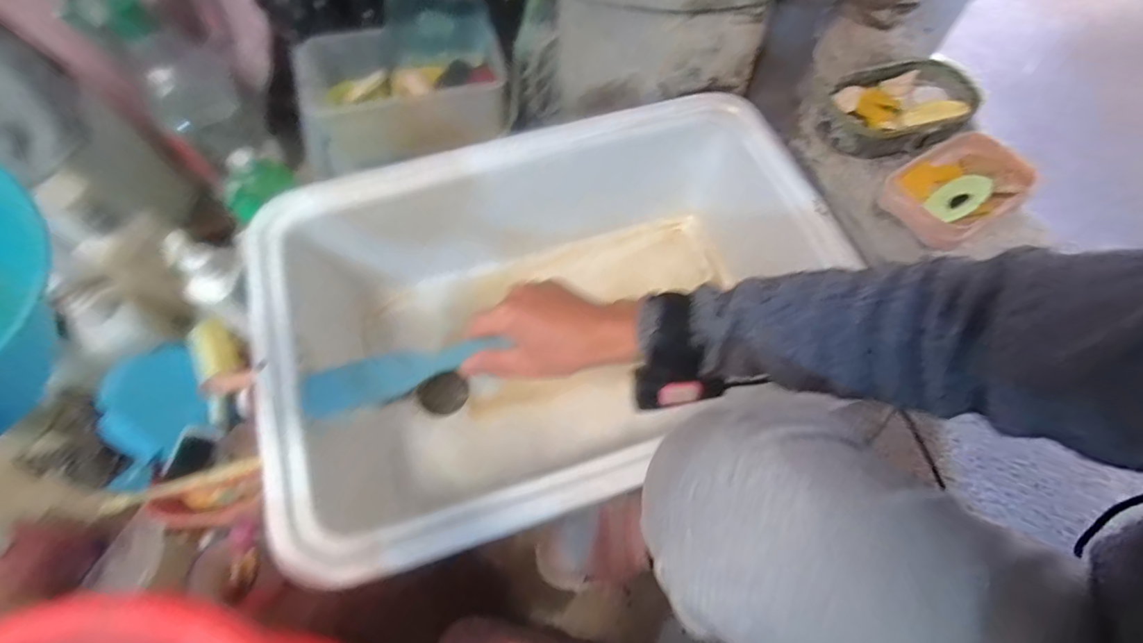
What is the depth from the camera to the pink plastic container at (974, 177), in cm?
47.0
